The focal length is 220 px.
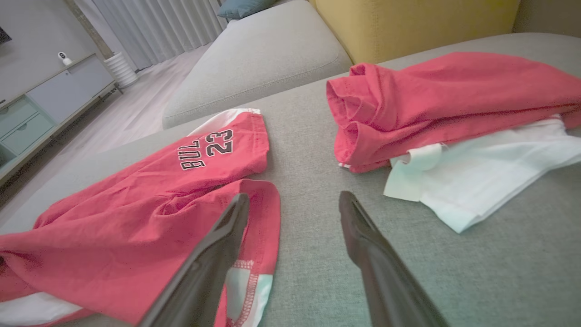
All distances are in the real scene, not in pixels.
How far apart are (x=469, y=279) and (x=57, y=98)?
9.828 ft

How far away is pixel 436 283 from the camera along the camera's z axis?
0.134m

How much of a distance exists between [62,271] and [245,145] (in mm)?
204

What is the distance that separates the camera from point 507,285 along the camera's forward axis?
0.123 m

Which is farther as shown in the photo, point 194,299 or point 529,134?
point 529,134

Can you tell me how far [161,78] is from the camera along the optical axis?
2597mm

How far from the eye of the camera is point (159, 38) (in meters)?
3.241

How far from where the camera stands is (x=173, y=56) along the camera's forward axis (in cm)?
341.8

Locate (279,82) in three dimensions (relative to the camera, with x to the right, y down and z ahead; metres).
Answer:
(-0.028, -0.244, 0.547)

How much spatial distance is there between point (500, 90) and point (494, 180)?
7.6 cm

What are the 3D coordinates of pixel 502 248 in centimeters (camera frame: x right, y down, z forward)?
(13.2, 4.2, 13.5)

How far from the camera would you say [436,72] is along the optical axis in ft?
0.664

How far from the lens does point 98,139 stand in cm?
175.9

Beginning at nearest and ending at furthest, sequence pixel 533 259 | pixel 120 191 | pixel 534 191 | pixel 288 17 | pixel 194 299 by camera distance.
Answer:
pixel 194 299, pixel 533 259, pixel 534 191, pixel 120 191, pixel 288 17

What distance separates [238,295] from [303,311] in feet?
0.161

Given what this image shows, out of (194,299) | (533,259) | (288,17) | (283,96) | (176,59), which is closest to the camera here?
(194,299)

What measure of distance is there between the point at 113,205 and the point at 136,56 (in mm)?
4341

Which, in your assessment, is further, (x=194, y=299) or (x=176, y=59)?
(x=176, y=59)

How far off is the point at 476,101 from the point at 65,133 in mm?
3302

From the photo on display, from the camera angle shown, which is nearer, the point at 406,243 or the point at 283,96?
the point at 406,243

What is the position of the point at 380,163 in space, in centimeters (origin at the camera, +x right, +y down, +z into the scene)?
(7.2, -1.5, 18.0)

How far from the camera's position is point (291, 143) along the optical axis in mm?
257

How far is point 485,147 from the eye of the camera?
0.171 meters
